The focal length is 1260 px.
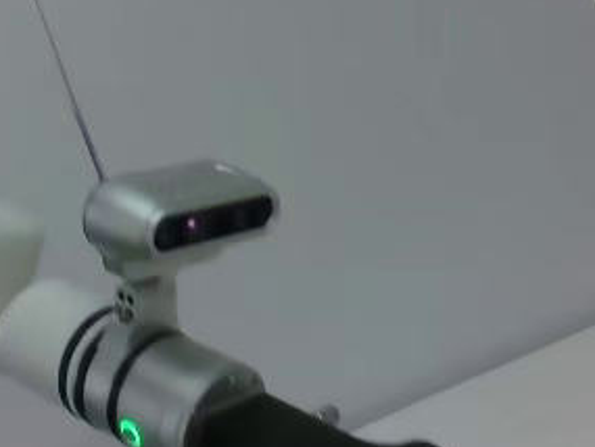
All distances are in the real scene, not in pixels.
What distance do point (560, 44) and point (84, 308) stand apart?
500mm

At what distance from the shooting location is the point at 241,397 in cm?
55.7

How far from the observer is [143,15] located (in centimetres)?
88.6

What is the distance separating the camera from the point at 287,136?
3.017ft

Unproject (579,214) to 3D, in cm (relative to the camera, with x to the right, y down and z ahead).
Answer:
(21.4, -0.8, 98.1)

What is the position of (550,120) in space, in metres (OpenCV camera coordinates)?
(0.191, -0.079, 0.969)

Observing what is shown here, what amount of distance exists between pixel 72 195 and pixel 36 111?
0.209 feet

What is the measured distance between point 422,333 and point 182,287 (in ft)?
0.608

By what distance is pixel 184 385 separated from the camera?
55.2cm

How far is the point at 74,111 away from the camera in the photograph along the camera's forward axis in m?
0.879

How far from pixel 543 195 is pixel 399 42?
0.162 meters

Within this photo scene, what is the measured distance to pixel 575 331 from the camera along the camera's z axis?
0.986 metres

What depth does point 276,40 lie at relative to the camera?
0.911 meters

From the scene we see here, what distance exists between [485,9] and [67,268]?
36.3 centimetres

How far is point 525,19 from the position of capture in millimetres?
957

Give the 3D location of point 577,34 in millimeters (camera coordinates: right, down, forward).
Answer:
(212, -144, 968)

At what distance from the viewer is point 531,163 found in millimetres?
968

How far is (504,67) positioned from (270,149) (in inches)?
7.47
